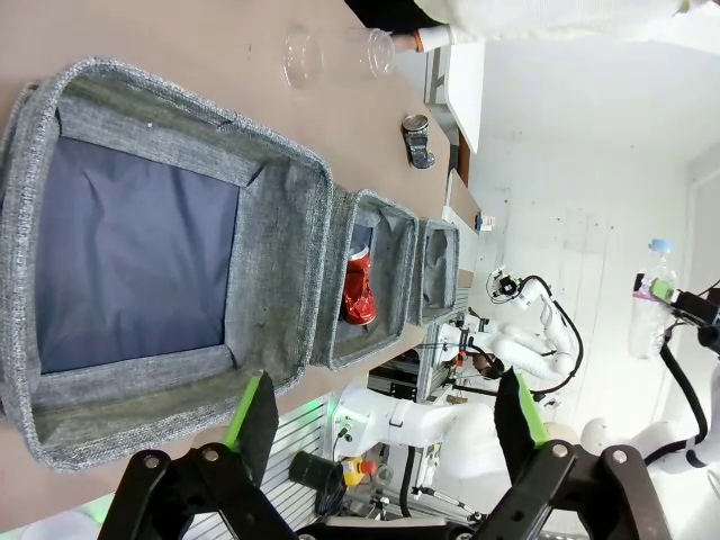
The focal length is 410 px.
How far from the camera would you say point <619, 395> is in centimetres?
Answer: 308.7
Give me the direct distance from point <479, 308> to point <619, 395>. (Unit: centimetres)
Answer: 159.3
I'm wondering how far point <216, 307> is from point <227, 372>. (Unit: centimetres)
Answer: 7.0
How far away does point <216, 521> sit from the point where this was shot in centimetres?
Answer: 60.8
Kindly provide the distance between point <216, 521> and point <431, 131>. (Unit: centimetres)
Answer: 98.1
